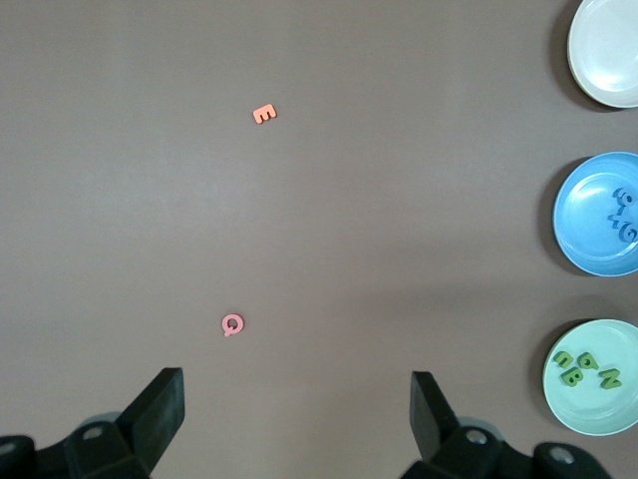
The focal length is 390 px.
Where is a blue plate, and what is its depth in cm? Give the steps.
Position in the image: (594, 209)
Edges: (595, 157), (595, 274)
Size in pixels = 274 − 157 = 117 px
Actual size ≈ 18.8 cm
Depth = focal length × actual size ÷ size in pixels = 390 × 18.8 ÷ 117 = 62.7 cm
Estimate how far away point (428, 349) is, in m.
0.64
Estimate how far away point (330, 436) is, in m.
0.65
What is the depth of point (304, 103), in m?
0.60
